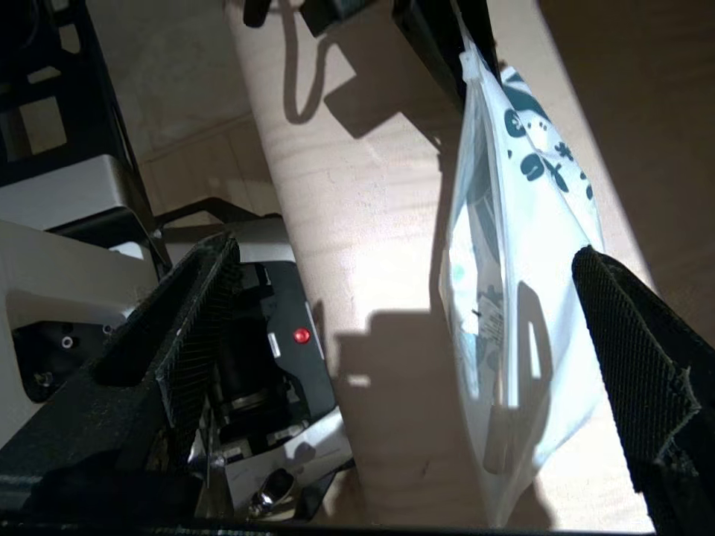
Depth of the spot at [610, 340] from the viewer?
about 9.8 cm
Is the spot at [216, 36] more distant from the camera than 60 cm? True or false?
true
Which is nearer to the camera, would you say: the spot at [631, 153] or the spot at [212, 147]?
the spot at [631, 153]
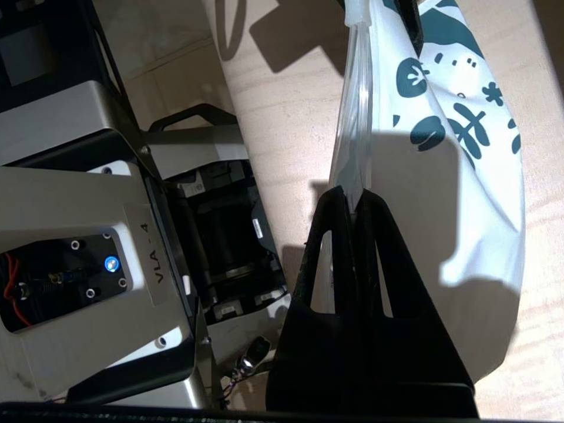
Depth of the spot at [524, 357] from the viewer?
about 23.0 cm
Is the spot at [205, 237] more distant from the camera than 39 cm? True or false?
true
Which is nearer to the camera, would you say: the spot at [66, 382] or the spot at [144, 317]?
the spot at [66, 382]
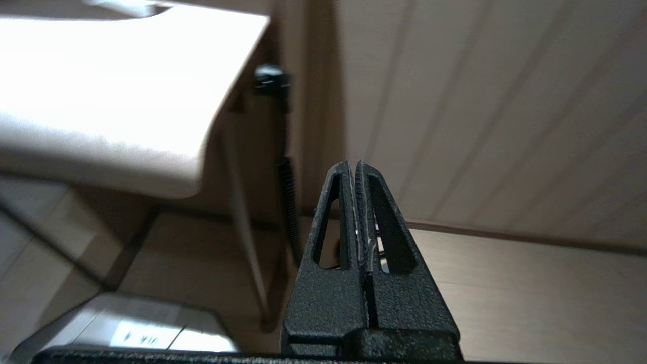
Depth of the spot at [143, 317] from the viewer?
about 63.8 cm
Is the spot at [243, 18] more distant from the camera than 80 cm? True or false?
false
Which is nearer to the camera, would you say: the spot at [96, 171] or the spot at [544, 343]?
the spot at [96, 171]
